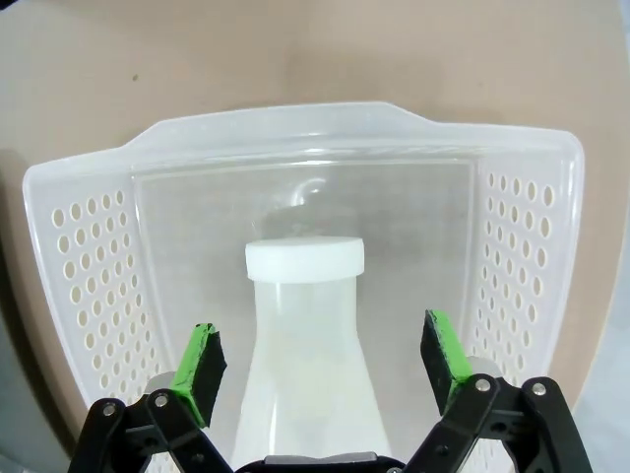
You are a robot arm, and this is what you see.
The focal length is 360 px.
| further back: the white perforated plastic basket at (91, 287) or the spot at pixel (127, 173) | spot at pixel (127, 173) |
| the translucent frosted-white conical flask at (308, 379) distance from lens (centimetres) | 14 |
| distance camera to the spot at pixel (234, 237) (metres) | 0.19 |
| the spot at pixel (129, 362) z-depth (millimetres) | 176 |
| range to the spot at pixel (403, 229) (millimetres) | 186 |
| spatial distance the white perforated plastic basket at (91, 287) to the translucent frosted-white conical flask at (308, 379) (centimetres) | 11 |
